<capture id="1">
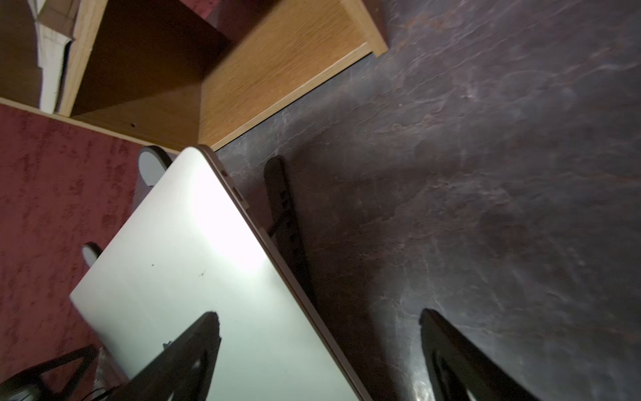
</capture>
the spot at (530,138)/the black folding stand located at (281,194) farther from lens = the black folding stand located at (281,194)
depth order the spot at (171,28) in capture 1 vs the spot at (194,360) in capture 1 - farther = the spot at (171,28) in capture 1
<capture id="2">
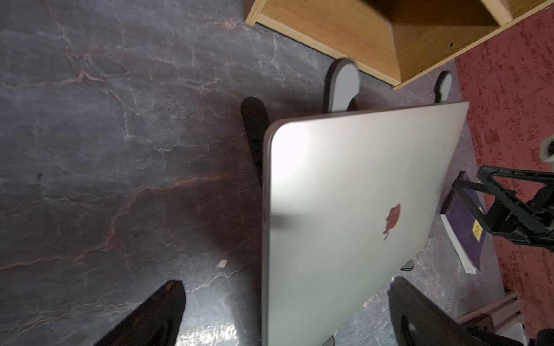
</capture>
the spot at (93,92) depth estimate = 17 cm
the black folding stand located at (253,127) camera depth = 23 cm
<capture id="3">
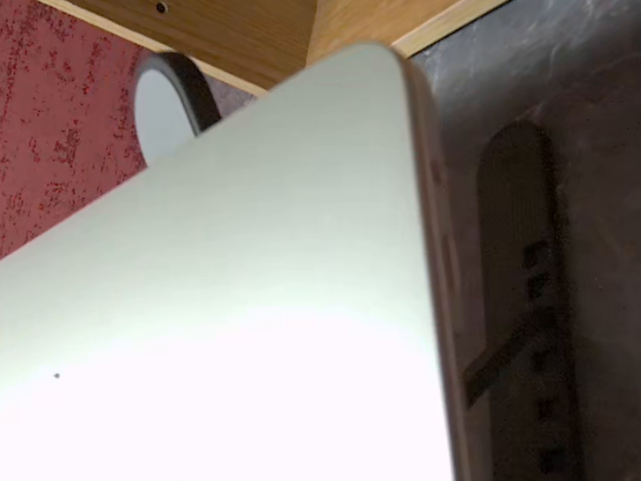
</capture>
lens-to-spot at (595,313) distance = 17 cm
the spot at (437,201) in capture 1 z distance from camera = 16 cm
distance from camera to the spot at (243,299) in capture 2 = 20 cm
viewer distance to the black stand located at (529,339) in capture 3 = 18 cm
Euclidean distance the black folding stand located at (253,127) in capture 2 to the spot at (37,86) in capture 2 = 16 cm
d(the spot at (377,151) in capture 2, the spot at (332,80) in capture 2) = 6 cm
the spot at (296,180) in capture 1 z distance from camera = 25 cm
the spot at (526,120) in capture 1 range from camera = 14 cm
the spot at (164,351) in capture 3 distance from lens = 11 cm
